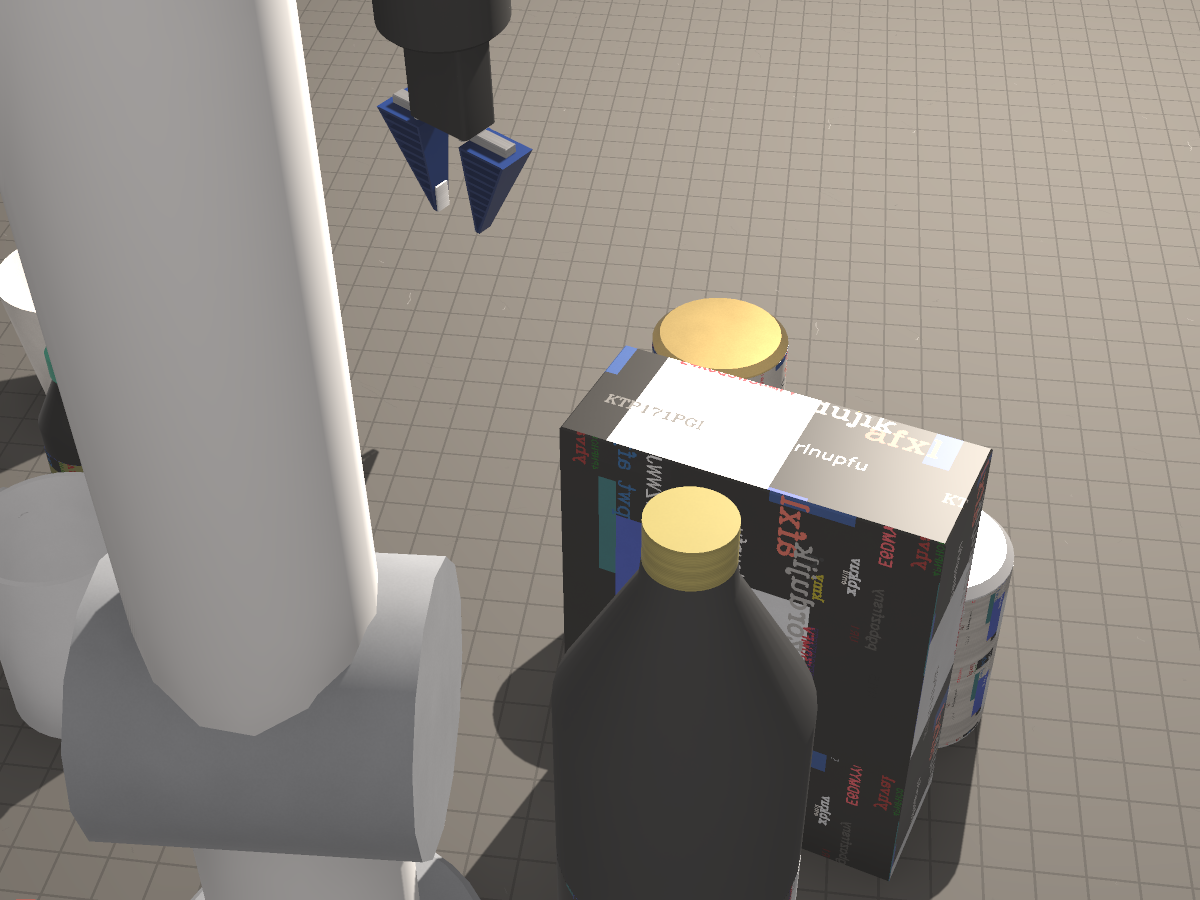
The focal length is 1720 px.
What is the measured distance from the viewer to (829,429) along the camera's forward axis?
0.711m

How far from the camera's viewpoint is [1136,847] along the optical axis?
2.647ft

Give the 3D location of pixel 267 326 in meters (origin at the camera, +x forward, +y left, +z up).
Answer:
(0.462, 0.089, 0.033)

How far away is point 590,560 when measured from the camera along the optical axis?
0.753 meters

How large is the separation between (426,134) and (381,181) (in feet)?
1.005

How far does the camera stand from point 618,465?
0.710 meters

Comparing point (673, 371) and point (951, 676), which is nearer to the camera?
point (673, 371)

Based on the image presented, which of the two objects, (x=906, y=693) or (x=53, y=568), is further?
(x=53, y=568)

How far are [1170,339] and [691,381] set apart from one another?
0.504 meters

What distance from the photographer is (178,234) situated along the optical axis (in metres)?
0.430

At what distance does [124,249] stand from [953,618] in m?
0.427

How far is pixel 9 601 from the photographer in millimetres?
800

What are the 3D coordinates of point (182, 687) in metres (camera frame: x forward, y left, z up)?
(0.555, 0.135, -0.077)

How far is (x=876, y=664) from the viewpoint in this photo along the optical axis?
2.335 ft

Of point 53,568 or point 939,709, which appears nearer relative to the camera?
point 939,709

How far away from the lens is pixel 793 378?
3.559 ft

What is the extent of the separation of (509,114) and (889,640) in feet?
2.472
